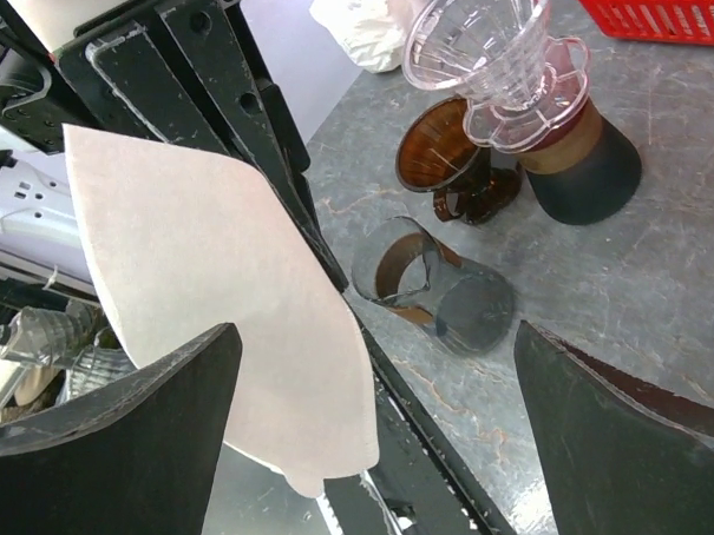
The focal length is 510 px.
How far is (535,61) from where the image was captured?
12.02 inches

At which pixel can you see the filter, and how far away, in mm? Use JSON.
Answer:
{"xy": [227, 284], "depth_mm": 155}

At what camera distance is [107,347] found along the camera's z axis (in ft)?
2.802

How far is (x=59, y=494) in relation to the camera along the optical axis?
6.8 centimetres

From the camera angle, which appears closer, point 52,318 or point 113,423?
point 113,423

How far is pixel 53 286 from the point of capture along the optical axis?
0.825 metres

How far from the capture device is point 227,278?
0.507 feet

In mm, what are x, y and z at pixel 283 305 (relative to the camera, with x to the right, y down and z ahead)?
(-23, 12, 164)

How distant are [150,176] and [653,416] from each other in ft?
0.432

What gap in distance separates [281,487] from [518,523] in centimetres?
27.1

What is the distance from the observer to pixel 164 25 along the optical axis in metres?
0.184

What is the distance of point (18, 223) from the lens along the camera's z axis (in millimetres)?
485

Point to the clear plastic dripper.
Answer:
[498, 60]

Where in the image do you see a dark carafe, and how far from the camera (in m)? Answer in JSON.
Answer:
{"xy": [587, 172], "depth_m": 0.386}

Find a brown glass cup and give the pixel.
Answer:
(437, 166)

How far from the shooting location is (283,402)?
0.168 meters

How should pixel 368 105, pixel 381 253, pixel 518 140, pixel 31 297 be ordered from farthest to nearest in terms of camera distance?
pixel 31 297
pixel 368 105
pixel 381 253
pixel 518 140

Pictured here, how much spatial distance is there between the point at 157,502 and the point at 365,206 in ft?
1.868

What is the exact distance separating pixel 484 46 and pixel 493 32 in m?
0.011

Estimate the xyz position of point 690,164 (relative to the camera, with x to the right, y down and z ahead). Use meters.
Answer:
(0.266, -0.082, 0.389)

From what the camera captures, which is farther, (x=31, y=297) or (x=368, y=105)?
(x=31, y=297)
